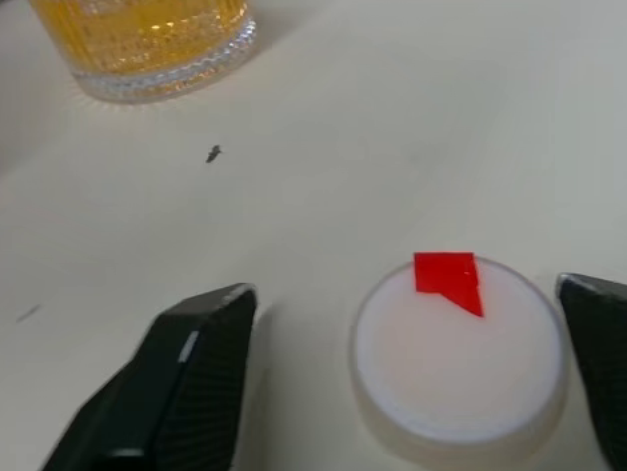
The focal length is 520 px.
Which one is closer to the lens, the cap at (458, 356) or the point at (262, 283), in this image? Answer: the cap at (458, 356)
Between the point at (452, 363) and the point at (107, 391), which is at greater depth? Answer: the point at (452, 363)
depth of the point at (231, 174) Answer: 14.3 cm
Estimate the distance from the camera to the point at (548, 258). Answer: 10.5 cm
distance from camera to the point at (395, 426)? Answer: 8.2 cm
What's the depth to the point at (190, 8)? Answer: 16.9 cm
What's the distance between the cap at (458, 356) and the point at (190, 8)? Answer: 13.7 cm
